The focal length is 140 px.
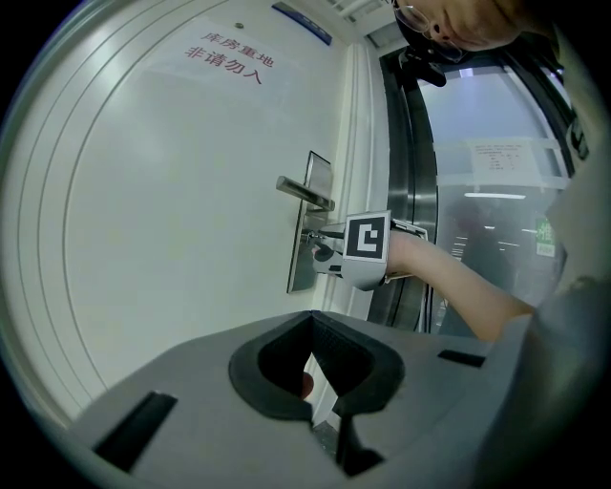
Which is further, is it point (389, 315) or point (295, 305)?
point (389, 315)

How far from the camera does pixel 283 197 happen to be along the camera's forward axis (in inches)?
11.31

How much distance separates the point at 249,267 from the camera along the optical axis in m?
0.26

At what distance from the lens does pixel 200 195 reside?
7.67 inches

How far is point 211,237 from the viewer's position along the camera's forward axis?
0.702 feet

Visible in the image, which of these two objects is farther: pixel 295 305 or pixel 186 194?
pixel 295 305

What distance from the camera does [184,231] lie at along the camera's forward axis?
187mm

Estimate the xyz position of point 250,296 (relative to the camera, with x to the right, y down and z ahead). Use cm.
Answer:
(-11.0, 10.5, 26.3)

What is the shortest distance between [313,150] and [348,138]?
0.13m

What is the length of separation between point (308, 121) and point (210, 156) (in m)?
0.26

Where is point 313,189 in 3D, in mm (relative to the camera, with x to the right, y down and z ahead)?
(16, -126, 324)

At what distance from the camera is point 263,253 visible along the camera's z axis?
0.27 meters

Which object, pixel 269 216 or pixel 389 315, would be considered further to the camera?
pixel 389 315

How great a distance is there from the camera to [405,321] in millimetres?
507

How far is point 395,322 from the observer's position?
527mm

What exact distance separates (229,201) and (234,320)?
0.738 ft

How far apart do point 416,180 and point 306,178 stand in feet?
1.86

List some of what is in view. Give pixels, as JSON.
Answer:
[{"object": "dark-framed glass panel", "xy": [487, 230]}, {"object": "paper notice", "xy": [505, 158]}]
